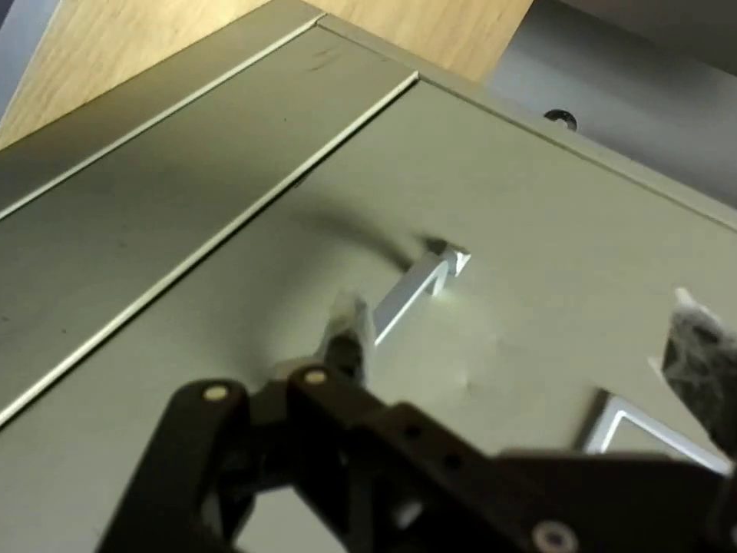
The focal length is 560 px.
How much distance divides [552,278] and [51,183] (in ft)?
0.847

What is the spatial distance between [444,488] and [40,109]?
0.327 metres

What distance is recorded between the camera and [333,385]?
0.113 meters

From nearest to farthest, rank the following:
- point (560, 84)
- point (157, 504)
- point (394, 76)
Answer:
point (157, 504) < point (394, 76) < point (560, 84)

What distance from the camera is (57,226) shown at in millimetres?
280

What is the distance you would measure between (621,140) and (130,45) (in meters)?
0.912

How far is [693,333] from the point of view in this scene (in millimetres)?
142

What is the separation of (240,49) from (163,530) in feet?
1.148

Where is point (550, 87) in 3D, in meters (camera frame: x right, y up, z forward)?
(0.334, 0.346, 1.016)

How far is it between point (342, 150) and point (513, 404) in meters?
0.171

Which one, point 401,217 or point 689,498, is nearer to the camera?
point 689,498

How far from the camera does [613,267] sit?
0.923 feet

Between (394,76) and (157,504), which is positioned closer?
(157,504)

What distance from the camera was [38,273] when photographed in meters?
0.262

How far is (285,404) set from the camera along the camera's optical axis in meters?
0.114

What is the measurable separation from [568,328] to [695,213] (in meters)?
0.114

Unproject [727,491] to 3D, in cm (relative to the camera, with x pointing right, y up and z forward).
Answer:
(4.9, -2.9, 7.4)

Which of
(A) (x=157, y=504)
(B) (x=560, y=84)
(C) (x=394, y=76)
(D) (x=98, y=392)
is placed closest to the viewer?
(A) (x=157, y=504)

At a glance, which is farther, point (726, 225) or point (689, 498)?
point (726, 225)

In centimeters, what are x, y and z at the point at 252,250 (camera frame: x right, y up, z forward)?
(-5.6, 1.3, 27.8)

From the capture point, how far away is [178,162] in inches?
12.19

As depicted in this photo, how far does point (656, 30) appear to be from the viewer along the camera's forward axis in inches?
28.80

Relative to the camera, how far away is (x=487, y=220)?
0.296 m
